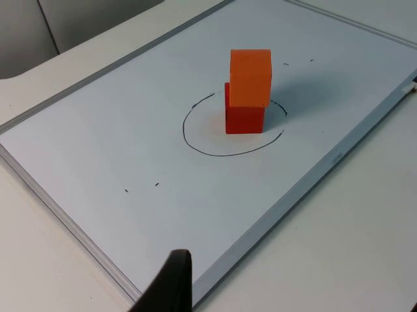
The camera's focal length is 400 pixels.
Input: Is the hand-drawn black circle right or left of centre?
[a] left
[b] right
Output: b
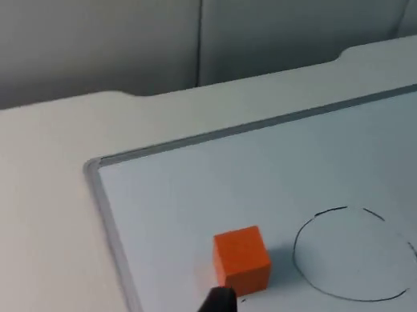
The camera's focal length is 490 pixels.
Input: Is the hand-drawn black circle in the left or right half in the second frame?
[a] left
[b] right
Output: b
